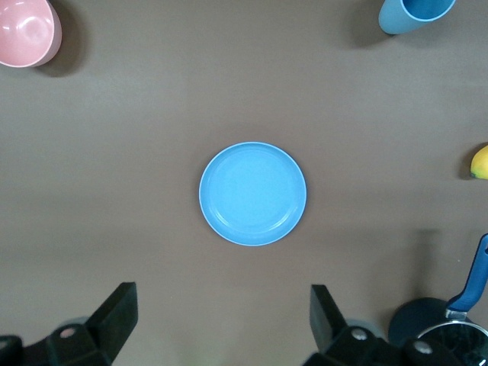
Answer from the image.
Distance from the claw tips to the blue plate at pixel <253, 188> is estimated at 40.4 cm.
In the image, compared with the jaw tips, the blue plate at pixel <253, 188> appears higher.
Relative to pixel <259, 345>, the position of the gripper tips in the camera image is higher.
